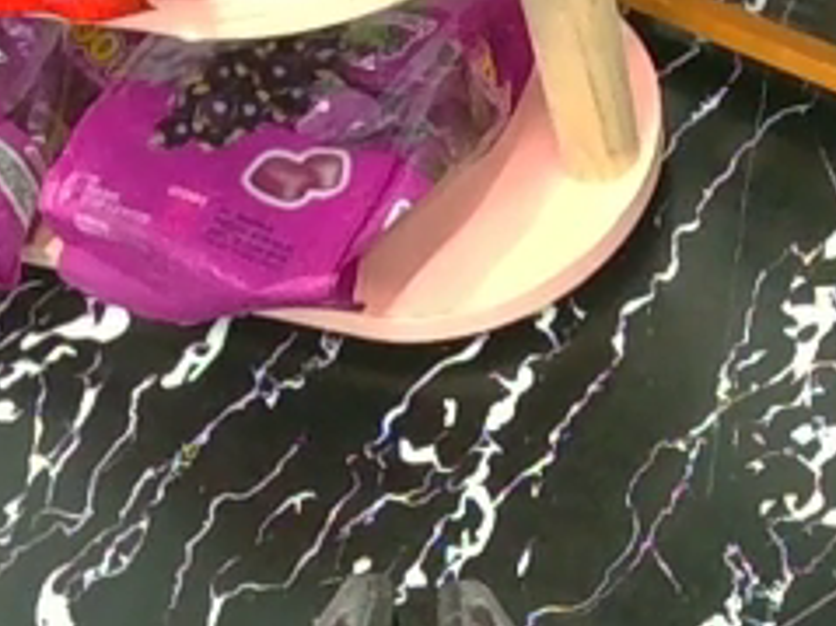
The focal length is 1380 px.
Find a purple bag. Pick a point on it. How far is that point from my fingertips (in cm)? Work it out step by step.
Where the fingertips would meet: at (403, 609), depth ≈ 14.9 cm
Purple bag: at (232, 180), depth ≈ 48.6 cm
Forward = object depth - fingertip depth = 48.6 - 14.9 = 33.7 cm
Right of the fingertips ≈ -6.5 cm
Down from the fingertips ≈ -10.8 cm
Straight-line distance = √(forward² + right² + down²) = √(33.7² + (-6.5)² + (-10.8)²) = 36.0 cm
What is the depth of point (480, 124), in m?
0.498
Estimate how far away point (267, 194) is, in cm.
48.3
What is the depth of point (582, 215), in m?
0.512
